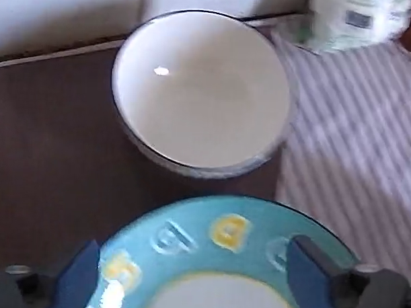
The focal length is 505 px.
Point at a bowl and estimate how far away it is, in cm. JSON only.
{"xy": [201, 93], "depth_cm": 37.7}
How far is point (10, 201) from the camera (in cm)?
36.1
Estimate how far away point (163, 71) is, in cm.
37.2
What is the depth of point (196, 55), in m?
0.377
